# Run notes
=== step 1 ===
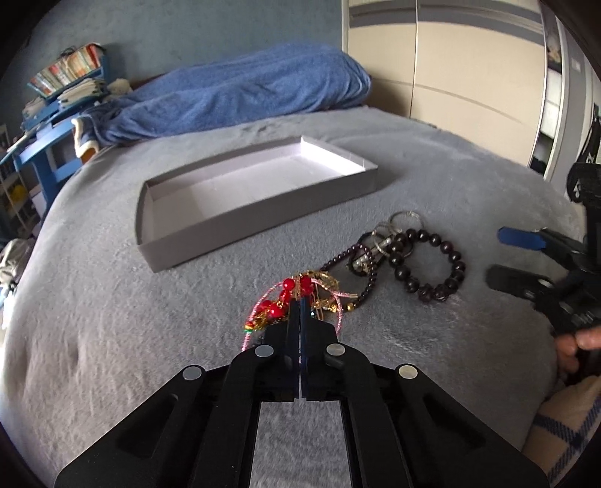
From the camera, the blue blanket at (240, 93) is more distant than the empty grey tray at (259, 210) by 56.6 cm.
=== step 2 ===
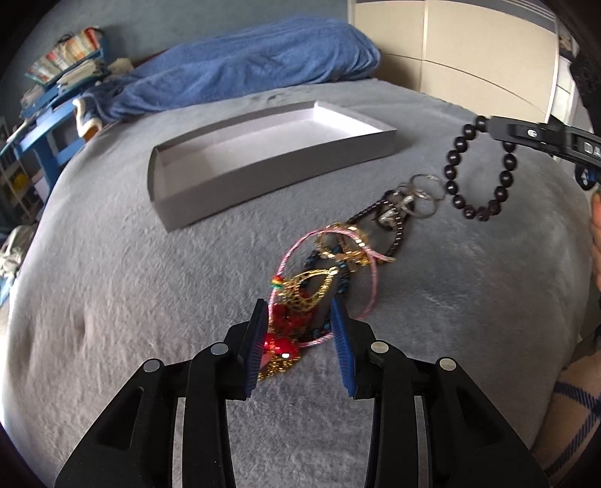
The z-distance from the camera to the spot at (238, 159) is 27.9 cm.
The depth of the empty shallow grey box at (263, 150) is 29.2 cm.
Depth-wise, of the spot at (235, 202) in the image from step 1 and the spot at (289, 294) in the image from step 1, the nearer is the spot at (289, 294) in the image from step 1.
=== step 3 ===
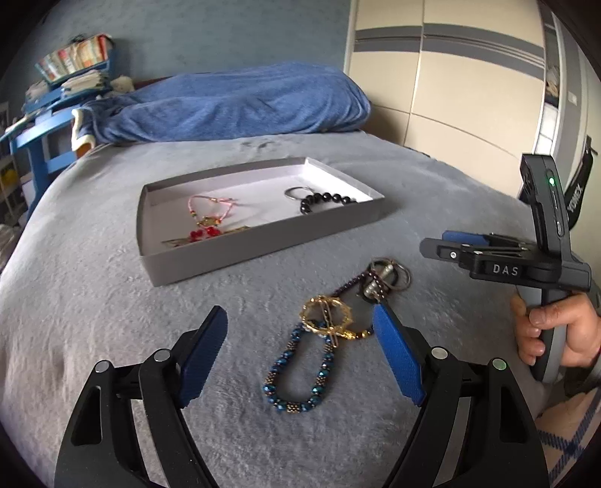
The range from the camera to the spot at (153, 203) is 29.1 cm.
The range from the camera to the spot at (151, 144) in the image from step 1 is 63.7 cm.
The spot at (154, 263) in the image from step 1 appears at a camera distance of 18.4 cm.
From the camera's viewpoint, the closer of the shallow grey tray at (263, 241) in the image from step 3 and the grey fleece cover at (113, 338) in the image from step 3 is the grey fleece cover.
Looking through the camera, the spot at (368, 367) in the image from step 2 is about 7.1 cm away.
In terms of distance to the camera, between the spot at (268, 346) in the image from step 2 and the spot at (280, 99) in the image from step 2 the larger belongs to the spot at (280, 99) in the image from step 2.
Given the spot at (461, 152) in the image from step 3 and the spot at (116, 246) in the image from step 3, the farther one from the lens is the spot at (461, 152) in the image from step 3.
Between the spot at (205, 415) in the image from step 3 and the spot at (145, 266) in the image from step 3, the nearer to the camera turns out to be the spot at (205, 415) in the image from step 3.
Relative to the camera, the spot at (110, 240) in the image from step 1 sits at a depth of 23.8 cm.
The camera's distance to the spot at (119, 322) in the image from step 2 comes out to 12.9 cm.
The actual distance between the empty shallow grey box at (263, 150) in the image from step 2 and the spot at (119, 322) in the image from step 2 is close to 26.4 cm.
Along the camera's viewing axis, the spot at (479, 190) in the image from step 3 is 53.1 cm out.
